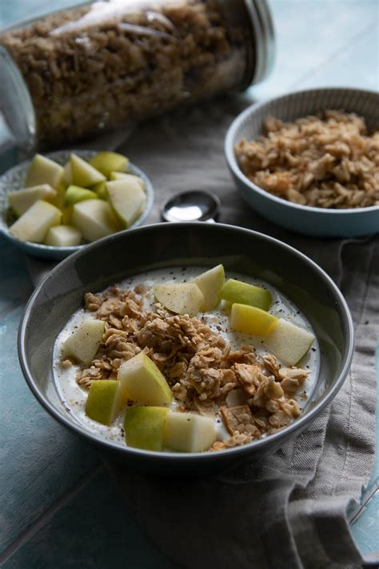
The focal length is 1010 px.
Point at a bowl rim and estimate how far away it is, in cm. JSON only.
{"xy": [197, 454], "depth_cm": 42.8}
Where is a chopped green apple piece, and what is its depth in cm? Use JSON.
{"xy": [143, 382], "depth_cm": 46.5}
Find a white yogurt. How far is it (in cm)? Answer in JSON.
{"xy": [211, 319], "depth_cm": 51.5}
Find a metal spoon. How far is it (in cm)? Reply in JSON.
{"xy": [191, 206], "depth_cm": 62.5}
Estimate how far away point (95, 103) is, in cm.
65.9
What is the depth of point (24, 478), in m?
0.480
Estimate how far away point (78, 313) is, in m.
0.528
